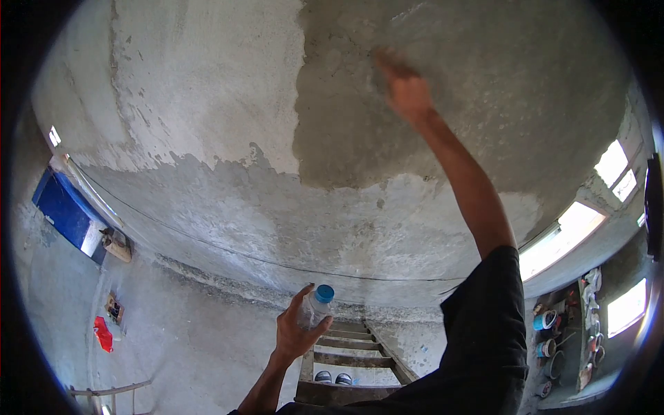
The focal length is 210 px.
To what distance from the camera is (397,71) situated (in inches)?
12.39

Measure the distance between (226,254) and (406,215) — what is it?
1.29 meters

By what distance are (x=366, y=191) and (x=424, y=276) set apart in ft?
2.85

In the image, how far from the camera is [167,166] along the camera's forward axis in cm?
66.6

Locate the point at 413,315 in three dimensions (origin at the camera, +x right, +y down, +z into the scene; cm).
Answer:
(90.4, 126.4, 213.6)

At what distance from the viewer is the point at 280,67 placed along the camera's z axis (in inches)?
14.21

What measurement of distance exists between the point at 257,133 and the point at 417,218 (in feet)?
2.00

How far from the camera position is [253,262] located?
1410 mm

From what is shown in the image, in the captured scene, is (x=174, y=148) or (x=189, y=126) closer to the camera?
(x=189, y=126)

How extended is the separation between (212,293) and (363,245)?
2135 millimetres

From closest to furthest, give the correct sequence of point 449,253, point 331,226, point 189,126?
1. point 189,126
2. point 331,226
3. point 449,253

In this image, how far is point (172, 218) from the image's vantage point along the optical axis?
1106 millimetres

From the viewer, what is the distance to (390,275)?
1.24m

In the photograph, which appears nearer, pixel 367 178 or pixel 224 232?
pixel 367 178

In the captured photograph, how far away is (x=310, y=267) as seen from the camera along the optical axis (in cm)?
128.8

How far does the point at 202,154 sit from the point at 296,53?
1.551 ft

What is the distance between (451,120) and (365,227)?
531 millimetres

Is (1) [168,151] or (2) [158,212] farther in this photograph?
(2) [158,212]

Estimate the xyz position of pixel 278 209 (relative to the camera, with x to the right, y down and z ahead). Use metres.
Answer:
(-0.219, 0.011, 0.808)

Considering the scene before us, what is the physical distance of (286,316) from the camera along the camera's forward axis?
354 mm

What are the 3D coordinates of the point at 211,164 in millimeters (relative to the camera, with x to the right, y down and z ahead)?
(-425, -146, 634)

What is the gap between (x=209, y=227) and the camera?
1080 mm

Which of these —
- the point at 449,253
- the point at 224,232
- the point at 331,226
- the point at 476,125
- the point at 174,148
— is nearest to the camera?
the point at 476,125
